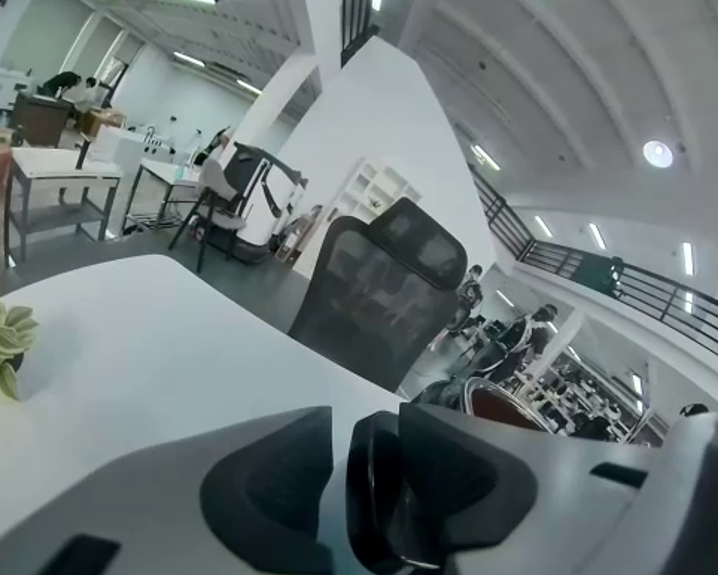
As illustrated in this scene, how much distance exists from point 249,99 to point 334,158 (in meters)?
3.586

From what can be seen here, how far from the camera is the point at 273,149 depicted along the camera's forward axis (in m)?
4.396

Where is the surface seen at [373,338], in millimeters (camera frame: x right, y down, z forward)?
(46, 168, 724)

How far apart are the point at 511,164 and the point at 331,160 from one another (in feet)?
18.763

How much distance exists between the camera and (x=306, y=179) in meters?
3.017

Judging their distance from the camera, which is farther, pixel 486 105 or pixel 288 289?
pixel 486 105

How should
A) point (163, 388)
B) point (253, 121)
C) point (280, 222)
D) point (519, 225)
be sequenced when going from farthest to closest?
point (519, 225)
point (280, 222)
point (253, 121)
point (163, 388)

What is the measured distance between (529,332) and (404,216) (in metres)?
2.522

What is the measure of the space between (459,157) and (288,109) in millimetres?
3845

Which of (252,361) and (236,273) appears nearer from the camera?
(252,361)

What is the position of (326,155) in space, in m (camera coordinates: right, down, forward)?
(-0.479, -1.961, 3.076)

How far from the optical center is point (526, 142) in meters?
4.566

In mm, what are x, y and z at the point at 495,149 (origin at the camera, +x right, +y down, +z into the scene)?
(4007, -4107, 5483)

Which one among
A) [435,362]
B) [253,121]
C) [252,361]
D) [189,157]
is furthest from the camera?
[189,157]

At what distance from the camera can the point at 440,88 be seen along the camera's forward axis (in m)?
4.871

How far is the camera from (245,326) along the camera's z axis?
0.379 m

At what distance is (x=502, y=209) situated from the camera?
5013 mm

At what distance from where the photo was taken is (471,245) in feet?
11.981

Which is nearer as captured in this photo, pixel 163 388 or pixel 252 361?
pixel 163 388

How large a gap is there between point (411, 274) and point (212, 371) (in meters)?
0.592

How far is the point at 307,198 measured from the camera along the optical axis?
3.230 meters

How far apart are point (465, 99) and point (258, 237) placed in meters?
6.489

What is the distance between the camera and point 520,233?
16.972ft
